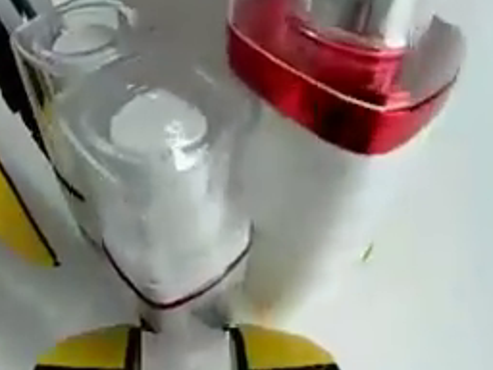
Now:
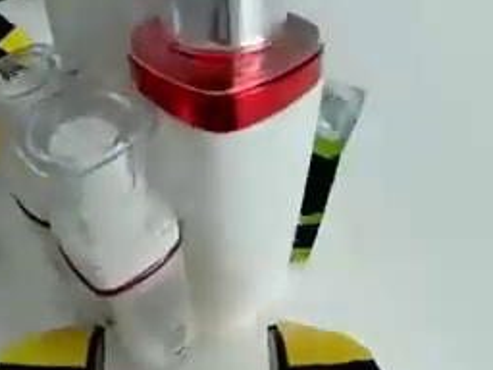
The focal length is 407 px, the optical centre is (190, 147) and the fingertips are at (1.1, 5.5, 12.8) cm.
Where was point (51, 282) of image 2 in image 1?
[86, 268]
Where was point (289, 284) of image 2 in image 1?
[338, 292]
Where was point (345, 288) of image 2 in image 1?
[384, 302]
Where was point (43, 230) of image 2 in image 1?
[80, 205]
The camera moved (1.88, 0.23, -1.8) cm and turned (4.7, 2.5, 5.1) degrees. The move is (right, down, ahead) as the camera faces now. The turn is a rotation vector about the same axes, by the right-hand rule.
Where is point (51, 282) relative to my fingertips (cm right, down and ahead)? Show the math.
In image 1: (86, 268)
Lens distortion: too large to triangulate
Depth by eye ≈ 18.1 cm
Right of the camera ≈ -6.7 cm
Down from the camera ≈ 6.5 cm
Offset = (right, down, depth) − fingertips = (-6.7, 6.5, 18.1) − (1.1, 5.5, 12.8) = (-7.8, 1.0, 5.3) cm
Is that point where the fingertips would close? no
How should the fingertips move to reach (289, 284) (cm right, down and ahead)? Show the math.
In image 1: (338, 292)
Lens distortion: too large to triangulate
Depth by eye ≈ 17.4 cm
Right of the camera ≈ 4.5 cm
Down from the camera ≈ 6.2 cm
Offset = (right, down, depth) − fingertips = (4.5, 6.2, 17.4) − (1.1, 5.5, 12.8) = (3.4, 0.7, 4.6) cm
Is that point where the fingertips would close? no
